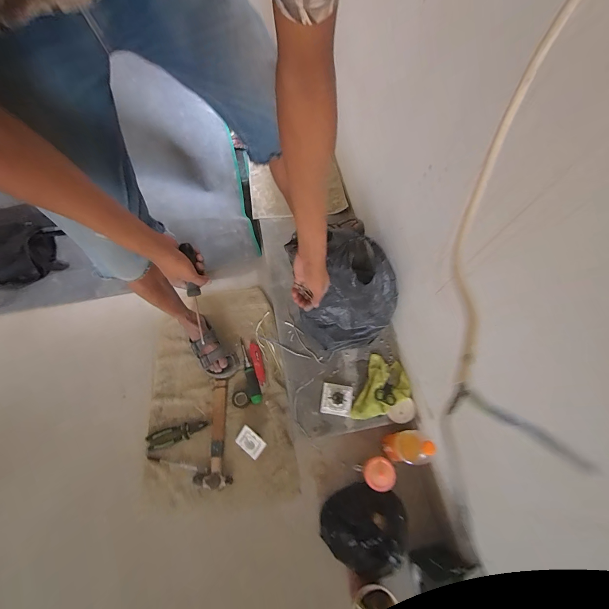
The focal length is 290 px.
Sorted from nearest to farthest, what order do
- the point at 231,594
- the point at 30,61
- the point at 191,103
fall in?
1. the point at 30,61
2. the point at 231,594
3. the point at 191,103

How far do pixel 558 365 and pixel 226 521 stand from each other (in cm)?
87.0

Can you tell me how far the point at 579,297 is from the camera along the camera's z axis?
39.3 centimetres

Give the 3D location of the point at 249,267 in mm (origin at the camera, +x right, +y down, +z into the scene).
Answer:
(-211, -140, 1130)

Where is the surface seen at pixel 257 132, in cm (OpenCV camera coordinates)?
(-10.4, -37.8, 64.8)

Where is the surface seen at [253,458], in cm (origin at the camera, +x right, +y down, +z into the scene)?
(-15.3, 46.1, 87.9)

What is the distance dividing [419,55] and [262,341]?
862 mm

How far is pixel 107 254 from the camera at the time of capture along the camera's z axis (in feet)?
1.949

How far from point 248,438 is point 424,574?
57.0 centimetres

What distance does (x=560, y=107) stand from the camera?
36.2cm

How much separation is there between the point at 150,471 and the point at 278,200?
1.031 meters

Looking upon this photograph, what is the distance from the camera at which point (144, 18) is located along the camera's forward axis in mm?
420

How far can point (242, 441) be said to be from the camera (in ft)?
2.900

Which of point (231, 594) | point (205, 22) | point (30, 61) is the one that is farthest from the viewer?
point (231, 594)

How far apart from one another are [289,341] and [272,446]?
32.2cm

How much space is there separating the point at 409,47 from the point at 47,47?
641 millimetres

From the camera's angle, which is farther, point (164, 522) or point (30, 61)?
point (164, 522)

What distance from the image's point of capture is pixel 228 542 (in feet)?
2.606

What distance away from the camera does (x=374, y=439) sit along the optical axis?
903 millimetres

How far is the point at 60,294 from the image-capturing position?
1.029 meters

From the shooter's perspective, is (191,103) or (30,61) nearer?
(30,61)

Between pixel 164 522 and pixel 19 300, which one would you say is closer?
pixel 164 522

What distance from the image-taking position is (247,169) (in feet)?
3.990
